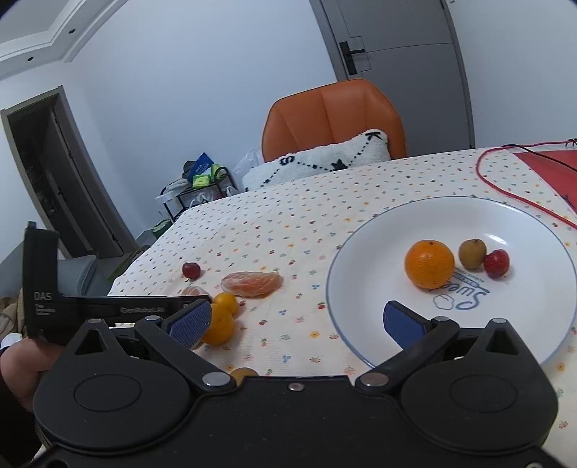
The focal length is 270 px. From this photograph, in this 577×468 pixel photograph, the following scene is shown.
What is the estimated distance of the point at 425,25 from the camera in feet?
3.884

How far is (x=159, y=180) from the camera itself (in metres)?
2.295

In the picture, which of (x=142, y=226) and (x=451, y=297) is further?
(x=142, y=226)

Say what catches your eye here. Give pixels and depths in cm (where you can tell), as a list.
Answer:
- white plate [330, 284]: 20.8 cm
- dark red fruit [191, 270]: 34.6 cm
- brownish fruit [472, 254]: 19.6 cm
- red cable [504, 192]
- red mat [552, 166]

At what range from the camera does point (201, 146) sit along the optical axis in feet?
6.665

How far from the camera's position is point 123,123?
78.20 inches

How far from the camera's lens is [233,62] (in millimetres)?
1596

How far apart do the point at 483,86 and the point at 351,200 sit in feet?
4.942

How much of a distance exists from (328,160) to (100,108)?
2.535m

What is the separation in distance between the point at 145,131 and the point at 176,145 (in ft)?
1.178

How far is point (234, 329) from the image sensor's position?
250 millimetres

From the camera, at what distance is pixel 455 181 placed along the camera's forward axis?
0.345 metres

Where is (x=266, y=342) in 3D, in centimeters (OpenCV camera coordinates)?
(-2.6, 9.3, 22.4)

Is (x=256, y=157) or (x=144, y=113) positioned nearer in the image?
(x=256, y=157)

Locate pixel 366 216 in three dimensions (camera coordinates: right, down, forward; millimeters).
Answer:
(93, -28, 348)

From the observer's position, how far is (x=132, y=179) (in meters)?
2.340

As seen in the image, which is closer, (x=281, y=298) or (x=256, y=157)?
(x=281, y=298)

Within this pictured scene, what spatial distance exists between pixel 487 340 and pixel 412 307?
5.68 inches
